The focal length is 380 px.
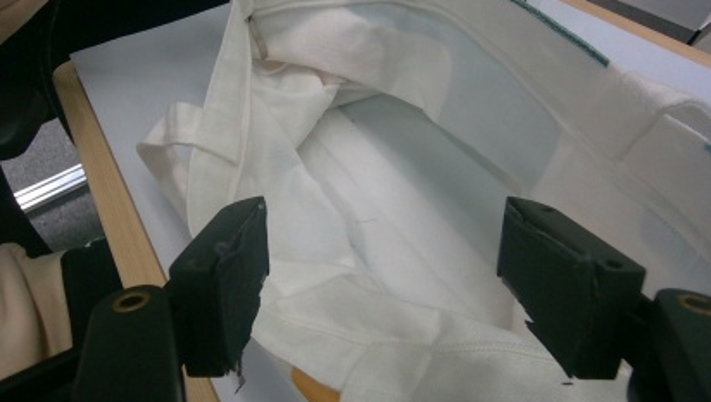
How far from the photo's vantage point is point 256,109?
10.35 inches

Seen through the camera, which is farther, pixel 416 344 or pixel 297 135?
pixel 297 135

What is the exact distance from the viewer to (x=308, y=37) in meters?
0.281

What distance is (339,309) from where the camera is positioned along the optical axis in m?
0.165

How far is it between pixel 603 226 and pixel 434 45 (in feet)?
0.527

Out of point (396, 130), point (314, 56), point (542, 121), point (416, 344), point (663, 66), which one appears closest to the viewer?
point (416, 344)

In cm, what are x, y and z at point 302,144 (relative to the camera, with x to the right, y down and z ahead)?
(-4.5, -4.8, 31.7)

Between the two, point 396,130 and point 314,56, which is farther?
point 396,130

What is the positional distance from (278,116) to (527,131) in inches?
6.49

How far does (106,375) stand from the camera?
52 millimetres

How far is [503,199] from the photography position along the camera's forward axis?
280 millimetres

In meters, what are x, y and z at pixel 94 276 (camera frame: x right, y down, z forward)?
(-0.243, 0.071, 0.343)

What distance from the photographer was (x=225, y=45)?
9.08 inches

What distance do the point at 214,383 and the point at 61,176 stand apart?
1.172 meters

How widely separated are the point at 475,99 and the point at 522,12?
63 mm

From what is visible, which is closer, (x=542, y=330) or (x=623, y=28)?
(x=542, y=330)

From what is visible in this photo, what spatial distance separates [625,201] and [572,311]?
106mm

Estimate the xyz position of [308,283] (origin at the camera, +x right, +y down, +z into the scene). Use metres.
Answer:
(-0.025, 0.043, 0.197)

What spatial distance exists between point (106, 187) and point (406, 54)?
0.273 meters

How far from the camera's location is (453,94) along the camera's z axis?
0.262 m

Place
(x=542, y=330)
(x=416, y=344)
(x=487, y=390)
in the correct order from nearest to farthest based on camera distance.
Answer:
(x=542, y=330)
(x=487, y=390)
(x=416, y=344)

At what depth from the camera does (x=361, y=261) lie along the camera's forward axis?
255 millimetres

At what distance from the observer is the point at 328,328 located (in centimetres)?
16.0
